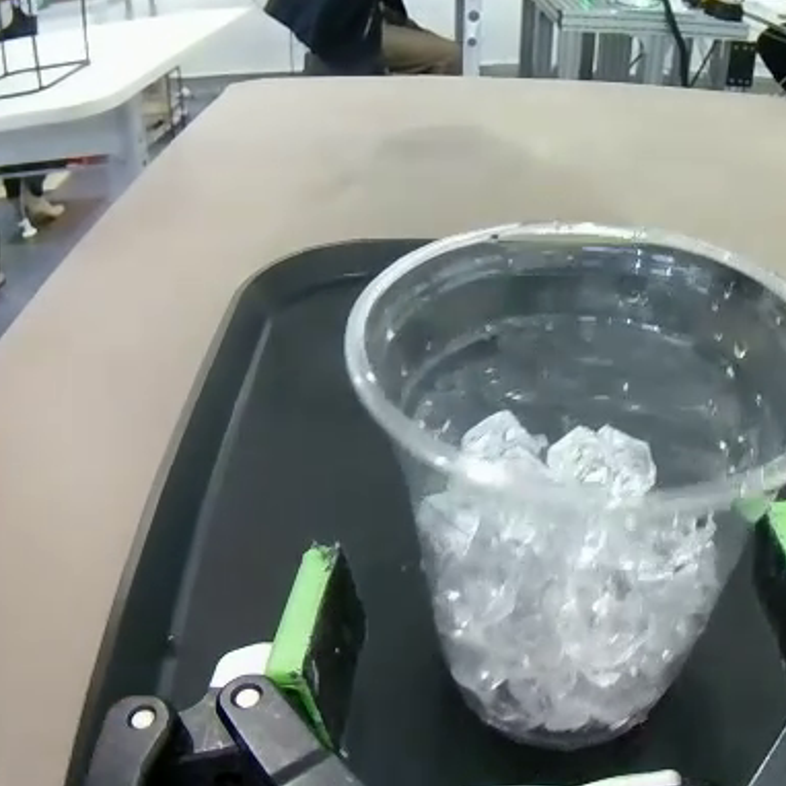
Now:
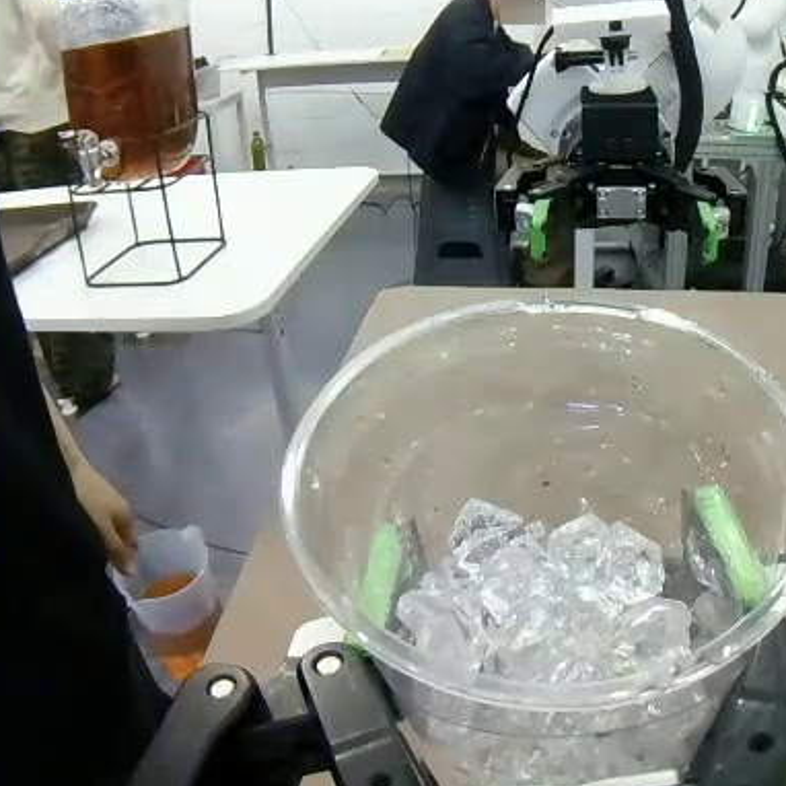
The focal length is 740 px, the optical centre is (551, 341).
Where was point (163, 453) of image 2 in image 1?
hidden
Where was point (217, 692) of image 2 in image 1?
on the gripper
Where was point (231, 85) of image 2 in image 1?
out of view
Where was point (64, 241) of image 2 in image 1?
out of view
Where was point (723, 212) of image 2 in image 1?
out of view
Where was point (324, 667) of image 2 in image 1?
on the gripper
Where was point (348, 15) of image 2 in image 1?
out of view
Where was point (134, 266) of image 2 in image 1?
out of view
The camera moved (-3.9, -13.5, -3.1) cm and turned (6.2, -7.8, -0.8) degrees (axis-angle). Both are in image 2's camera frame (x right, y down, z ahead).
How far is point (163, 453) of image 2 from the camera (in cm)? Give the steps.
Same point in image 1: hidden, so can't triangulate
Estimated depth ~ 190.2 cm
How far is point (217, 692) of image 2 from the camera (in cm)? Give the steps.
Same point in image 1: it moves with the camera, so can't triangulate
Estimated depth ~ 9.8 cm
